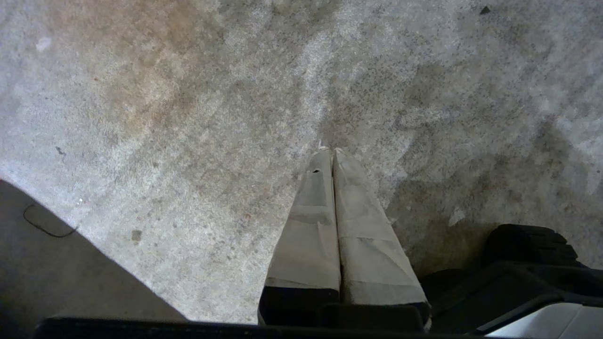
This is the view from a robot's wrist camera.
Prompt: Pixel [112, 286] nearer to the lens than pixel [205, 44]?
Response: No.

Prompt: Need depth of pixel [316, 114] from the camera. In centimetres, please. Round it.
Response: Its depth is about 49 cm.

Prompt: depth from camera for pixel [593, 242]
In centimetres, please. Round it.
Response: Somewhere near 52 cm.

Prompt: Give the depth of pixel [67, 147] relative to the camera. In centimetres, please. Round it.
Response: 51 cm or so.

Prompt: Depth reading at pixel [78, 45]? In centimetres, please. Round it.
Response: 48 cm from the camera.

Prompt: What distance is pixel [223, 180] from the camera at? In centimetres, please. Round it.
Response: About 52 cm from the camera.

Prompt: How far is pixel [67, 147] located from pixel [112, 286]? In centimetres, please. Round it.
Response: Around 26 cm, point to point.

